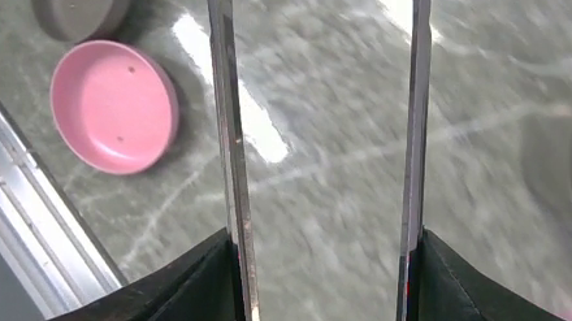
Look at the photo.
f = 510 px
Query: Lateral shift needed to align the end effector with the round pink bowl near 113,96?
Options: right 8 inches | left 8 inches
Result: left 8 inches
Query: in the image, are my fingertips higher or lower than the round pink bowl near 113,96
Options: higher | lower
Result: lower
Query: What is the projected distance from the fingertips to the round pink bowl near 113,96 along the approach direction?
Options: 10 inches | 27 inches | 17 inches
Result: 10 inches
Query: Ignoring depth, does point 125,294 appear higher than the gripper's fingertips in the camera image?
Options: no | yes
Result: no
